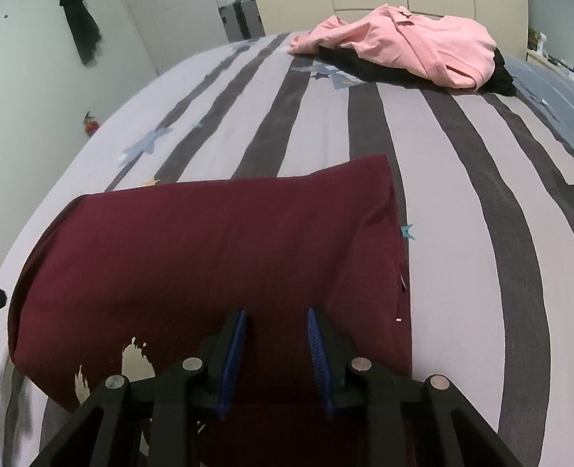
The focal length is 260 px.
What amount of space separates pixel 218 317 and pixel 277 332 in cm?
3.1

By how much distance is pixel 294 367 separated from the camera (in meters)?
0.104

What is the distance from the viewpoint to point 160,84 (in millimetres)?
584

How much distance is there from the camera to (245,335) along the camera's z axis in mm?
114

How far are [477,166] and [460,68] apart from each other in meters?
0.227

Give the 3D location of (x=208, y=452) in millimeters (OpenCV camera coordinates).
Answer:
(-35, 100, 84)

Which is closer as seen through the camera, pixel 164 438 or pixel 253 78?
pixel 164 438

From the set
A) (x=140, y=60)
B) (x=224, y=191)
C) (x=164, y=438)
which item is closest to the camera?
(x=164, y=438)

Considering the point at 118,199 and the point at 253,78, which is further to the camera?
the point at 253,78

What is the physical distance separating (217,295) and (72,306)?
115mm

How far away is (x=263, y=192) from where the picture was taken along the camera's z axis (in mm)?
170

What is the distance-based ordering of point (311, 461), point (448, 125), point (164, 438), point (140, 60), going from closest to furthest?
1. point (164, 438)
2. point (311, 461)
3. point (448, 125)
4. point (140, 60)

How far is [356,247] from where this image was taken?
5.20 inches

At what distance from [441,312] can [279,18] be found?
1.593m

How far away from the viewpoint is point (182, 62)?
0.725m

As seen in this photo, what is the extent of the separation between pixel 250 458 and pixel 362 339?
75 mm

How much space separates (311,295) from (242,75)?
46.4 centimetres

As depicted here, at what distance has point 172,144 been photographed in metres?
0.299

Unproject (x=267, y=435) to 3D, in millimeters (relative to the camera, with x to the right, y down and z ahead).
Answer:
(-7, 86, 87)

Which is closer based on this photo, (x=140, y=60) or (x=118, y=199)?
(x=118, y=199)

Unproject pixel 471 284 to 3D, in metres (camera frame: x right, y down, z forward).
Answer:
(0.112, 0.030, 0.127)

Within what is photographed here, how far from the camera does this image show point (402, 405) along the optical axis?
6.0cm

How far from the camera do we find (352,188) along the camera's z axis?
158mm
